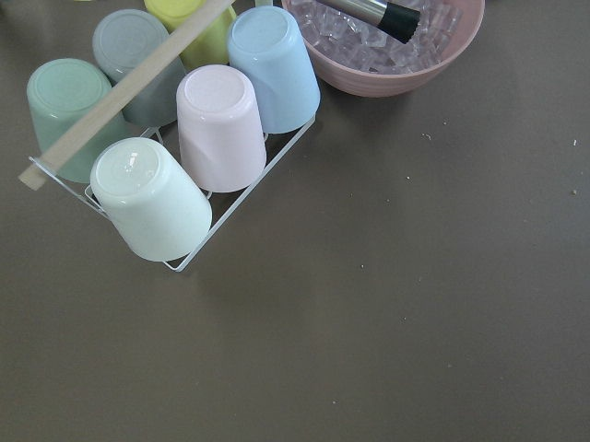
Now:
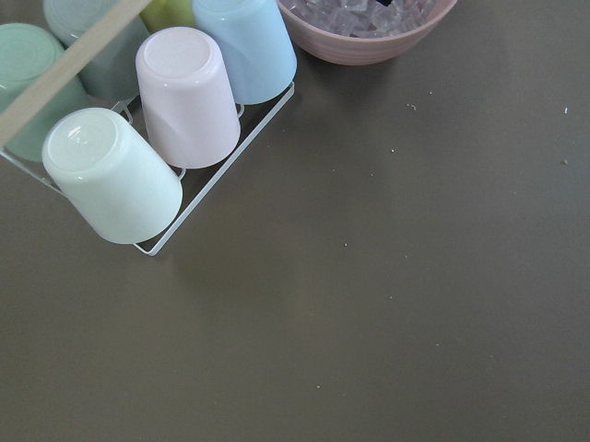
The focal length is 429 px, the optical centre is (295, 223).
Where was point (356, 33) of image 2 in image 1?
[375, 67]
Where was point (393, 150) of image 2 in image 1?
[408, 177]
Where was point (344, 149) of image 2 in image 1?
[361, 175]
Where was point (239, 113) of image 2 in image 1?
[264, 141]
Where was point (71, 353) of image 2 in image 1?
[99, 362]
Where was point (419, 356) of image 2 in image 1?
[431, 376]
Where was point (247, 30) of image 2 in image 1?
[278, 69]
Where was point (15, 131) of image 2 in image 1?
[67, 158]
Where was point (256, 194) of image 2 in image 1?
[277, 216]
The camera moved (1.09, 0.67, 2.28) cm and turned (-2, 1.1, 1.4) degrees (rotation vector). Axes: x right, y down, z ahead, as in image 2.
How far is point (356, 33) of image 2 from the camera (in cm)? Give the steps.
Match in image 1: (375, 67)
Lens distortion: small
Without the rotation = (375, 67) rotated by (2, -1.1, -1.4) degrees = (363, 49)
Disparity in y = 49 - 33 = 16 px
Pixels from centre = 49 - 223 = -174 px
Depth = (focal length * move down - pixels from centre * move ahead) / disparity = (429 * 0.67 - (-174) * 2.28) / 16 = (287.43 - (-396.72)) / 16 = 684.15 / 16 = 42.8 cm
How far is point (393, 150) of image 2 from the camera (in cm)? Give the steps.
Match in image 1: (408, 177)
Lens distortion: small
Without the rotation = (408, 177) rotated by (2, -1.1, -1.4) degrees = (398, 159)
Disparity in y = 159 - 150 = 9 px, too small to triangulate
Depth by eye ~ 44.5 cm
